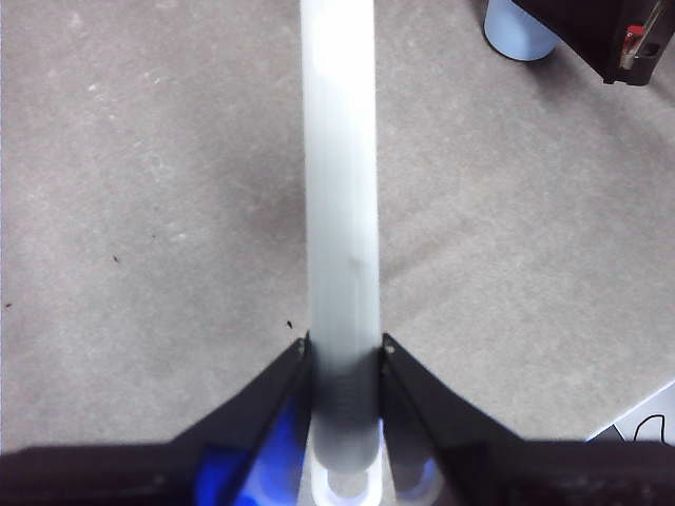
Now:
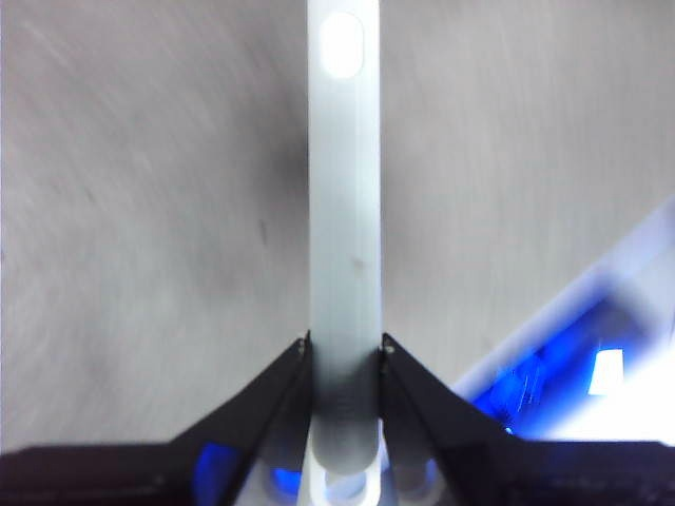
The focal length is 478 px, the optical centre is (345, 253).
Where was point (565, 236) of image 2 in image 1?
[579, 370]
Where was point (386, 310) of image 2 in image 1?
hidden
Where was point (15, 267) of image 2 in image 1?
[15, 318]
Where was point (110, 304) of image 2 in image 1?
[111, 373]
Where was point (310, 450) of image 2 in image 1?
moved
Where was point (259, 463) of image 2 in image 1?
on the gripper
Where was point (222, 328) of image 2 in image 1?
hidden
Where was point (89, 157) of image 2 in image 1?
[116, 216]
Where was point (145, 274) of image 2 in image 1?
[154, 347]
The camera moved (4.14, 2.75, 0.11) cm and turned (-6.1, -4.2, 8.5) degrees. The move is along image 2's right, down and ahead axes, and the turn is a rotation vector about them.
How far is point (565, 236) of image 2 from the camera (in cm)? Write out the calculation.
Same point in image 1: (579, 370)
Lens distortion: small
Corrected for the turn = (579, 370) rotated by (6.1, 4.2, -8.5) degrees = (631, 282)
Shift in x = 631 - 565 = 66 px
Pixels from centre = 631 - 345 = 286 px
Depth = (focal length · move right - pixels from centre · move ahead) / shift = (478 · 4.14 - 286 · 0.11) / 66 = (1978.92 - 31.46) / 66 = 1947.46 / 66 = 29.5 cm
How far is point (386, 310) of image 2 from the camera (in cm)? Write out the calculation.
Same point in image 1: hidden, so can't triangulate
Depth ≈ 29.8 cm
